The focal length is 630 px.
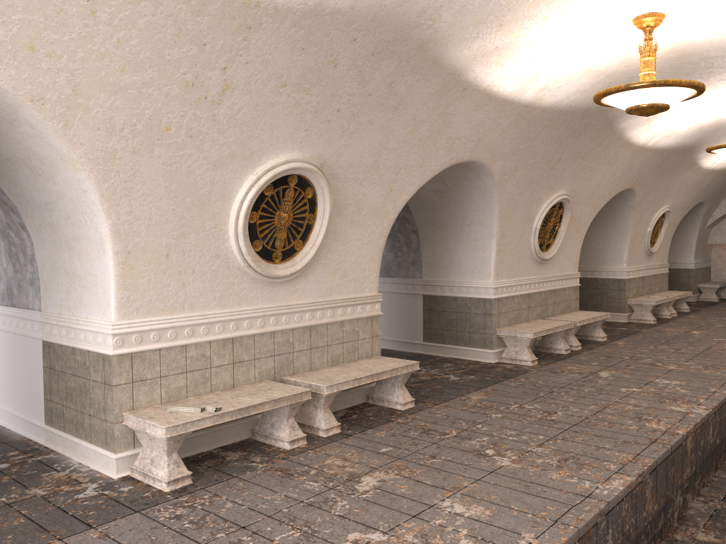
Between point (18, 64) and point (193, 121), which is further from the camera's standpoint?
point (193, 121)

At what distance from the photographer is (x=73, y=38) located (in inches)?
153

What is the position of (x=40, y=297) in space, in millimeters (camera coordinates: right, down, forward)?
(-2938, 236, 5732)

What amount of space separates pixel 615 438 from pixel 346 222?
133 inches

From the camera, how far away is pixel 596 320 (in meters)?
11.0

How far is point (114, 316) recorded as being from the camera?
492 cm

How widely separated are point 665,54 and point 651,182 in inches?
245

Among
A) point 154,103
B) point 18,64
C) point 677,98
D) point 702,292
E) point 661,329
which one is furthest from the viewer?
point 702,292

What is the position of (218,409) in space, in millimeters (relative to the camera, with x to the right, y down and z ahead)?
(-1145, 1094, 4989)

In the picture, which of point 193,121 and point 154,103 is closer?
point 154,103

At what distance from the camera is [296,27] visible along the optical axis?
4765 millimetres

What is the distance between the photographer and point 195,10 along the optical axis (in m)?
4.20

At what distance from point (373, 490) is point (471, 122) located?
4420 mm

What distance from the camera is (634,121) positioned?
9.76 m

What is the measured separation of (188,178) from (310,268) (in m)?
1.80

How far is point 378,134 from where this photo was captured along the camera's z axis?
21.0ft

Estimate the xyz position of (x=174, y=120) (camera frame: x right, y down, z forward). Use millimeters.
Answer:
(-1420, -1142, 4744)

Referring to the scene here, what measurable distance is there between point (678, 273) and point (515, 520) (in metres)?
17.0

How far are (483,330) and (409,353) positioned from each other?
1.42m

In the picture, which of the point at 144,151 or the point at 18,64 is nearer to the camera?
the point at 18,64

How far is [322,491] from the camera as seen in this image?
183 inches

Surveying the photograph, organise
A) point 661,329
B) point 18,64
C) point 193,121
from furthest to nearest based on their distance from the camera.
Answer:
1. point 661,329
2. point 193,121
3. point 18,64

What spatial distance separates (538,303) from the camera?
10.6m
